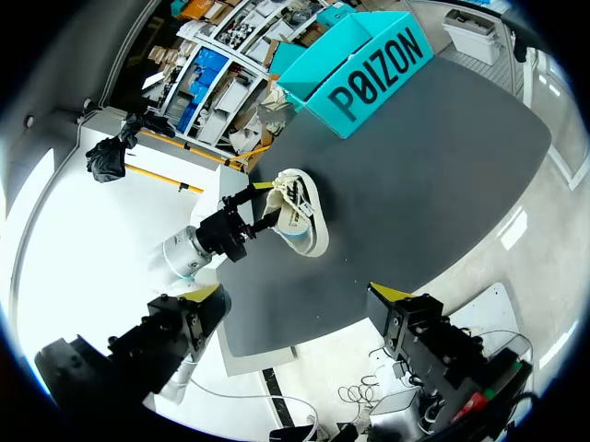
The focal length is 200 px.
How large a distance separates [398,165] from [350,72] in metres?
0.228

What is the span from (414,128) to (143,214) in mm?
2068

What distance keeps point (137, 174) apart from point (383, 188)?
2.329 meters

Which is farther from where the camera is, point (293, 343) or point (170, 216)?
point (170, 216)

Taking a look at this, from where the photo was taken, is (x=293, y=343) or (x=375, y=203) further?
(x=293, y=343)

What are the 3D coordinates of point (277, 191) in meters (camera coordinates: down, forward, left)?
(-0.064, 0.447, 0.046)

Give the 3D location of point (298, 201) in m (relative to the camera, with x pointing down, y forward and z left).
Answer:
(-0.040, 0.426, -0.003)

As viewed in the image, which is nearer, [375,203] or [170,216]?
[375,203]

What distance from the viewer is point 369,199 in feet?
1.251

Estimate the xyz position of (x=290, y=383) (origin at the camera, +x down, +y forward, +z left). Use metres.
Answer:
(1.416, 1.230, 0.053)

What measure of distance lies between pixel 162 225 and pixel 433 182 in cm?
200.7

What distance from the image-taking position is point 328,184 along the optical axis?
0.474 m

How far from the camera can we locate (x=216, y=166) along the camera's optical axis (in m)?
2.306

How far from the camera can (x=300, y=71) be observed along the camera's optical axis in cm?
51.2

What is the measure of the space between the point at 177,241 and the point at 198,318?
1.108 ft

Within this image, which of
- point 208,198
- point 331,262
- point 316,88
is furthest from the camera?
point 208,198

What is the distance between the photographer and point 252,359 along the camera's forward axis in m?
1.039

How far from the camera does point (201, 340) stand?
0.077 m

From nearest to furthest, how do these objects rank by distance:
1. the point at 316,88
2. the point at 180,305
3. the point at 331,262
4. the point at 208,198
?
the point at 180,305
the point at 331,262
the point at 316,88
the point at 208,198

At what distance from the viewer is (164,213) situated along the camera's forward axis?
5.383ft

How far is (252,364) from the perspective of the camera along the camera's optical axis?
40.20 inches

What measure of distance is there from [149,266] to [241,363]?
1.048 meters

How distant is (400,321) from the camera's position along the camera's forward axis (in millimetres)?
67
